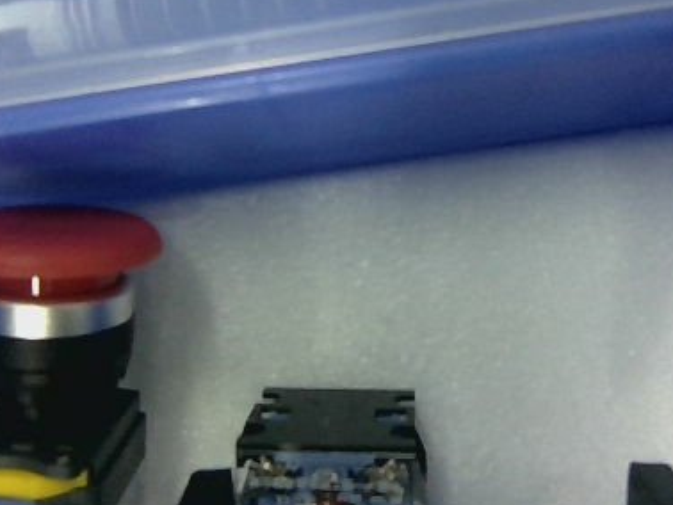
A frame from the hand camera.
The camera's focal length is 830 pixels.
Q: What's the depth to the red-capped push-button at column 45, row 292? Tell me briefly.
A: 14.9 cm from the camera.
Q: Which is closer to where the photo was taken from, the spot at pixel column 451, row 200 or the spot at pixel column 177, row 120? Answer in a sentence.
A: The closer one is the spot at pixel column 177, row 120.
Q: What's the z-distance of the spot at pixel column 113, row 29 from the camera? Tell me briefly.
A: Maybe 13.6 cm.
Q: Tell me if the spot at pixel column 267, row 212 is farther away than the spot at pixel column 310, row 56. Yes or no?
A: Yes.
